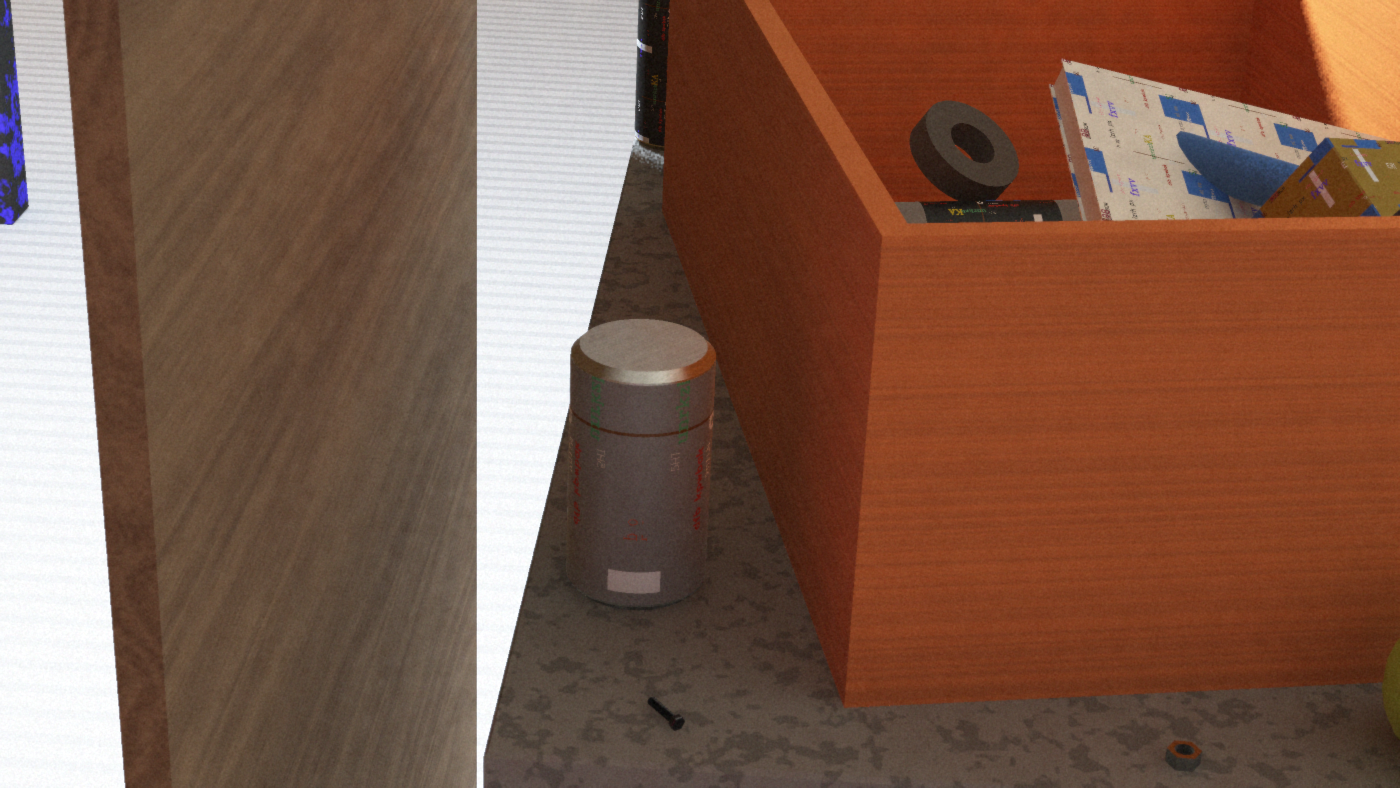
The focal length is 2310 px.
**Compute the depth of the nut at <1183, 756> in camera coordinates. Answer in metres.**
0.97m

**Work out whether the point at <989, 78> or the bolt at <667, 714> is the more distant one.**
the point at <989, 78>

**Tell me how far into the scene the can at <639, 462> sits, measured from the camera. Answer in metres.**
1.03m

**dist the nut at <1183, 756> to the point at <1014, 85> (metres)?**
0.66m

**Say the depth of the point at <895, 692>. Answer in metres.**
1.00m

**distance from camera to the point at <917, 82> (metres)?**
1.51m

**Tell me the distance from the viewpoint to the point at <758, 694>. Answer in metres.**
1.01m

